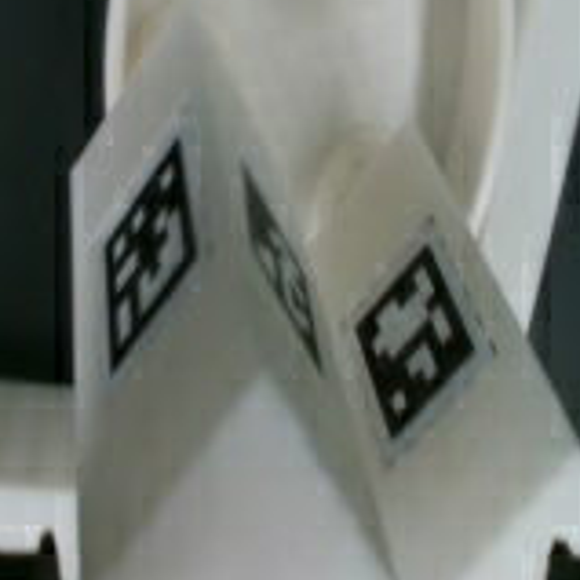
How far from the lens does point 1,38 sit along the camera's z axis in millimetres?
151

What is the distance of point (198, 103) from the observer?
0.104 m

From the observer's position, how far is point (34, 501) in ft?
0.511

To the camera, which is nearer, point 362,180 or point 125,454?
point 125,454

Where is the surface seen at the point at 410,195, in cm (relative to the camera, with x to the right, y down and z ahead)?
(2.9, -1.3, 14.0)

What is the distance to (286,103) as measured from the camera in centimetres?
16.2

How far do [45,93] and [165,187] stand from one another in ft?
0.245

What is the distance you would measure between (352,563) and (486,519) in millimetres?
34

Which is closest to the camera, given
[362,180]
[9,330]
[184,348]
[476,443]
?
[184,348]

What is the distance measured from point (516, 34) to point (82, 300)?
0.372 feet

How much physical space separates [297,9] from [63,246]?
7.9 cm

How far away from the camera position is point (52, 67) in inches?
6.13

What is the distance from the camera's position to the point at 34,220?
6.53 inches

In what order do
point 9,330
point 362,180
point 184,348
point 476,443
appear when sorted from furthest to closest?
point 9,330 → point 362,180 → point 476,443 → point 184,348

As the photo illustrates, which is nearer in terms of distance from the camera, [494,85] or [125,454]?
[125,454]

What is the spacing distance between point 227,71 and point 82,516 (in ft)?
0.200

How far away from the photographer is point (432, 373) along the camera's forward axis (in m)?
0.122

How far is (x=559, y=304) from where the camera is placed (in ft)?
0.698

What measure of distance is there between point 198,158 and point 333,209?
2.58 inches

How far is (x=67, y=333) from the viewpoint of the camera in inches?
6.98

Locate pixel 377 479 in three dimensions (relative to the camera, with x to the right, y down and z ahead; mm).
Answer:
(18, 22, 121)

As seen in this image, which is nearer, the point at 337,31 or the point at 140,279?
the point at 140,279

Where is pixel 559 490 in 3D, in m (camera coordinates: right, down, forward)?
(0.047, 0.020, 0.104)
